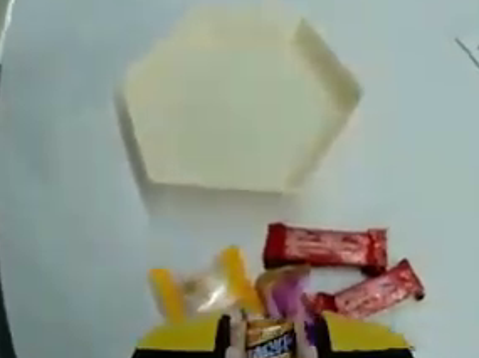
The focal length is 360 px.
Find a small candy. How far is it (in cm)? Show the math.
Location: (289, 246)
Edges: (265, 245), (386, 251)
Size in the image = sqrt((386 - 265)^2 + (251 - 245)^2) = 121 px
Actual size ≈ 9.6 cm
Depth = focal length * actual size / size in the image = 360 * 9.6 / 121 = 28.6 cm
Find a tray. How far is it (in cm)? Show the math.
Location: (241, 100)
Edges: (125, 98), (358, 98)
Size in the image = 358 - 125 = 233 px
Actual size ≈ 21.5 cm
Depth = focal length * actual size / size in the image = 360 * 21.5 / 233 = 33.2 cm
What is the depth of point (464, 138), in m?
0.337
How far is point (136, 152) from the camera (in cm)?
31.0
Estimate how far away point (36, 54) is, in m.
0.368
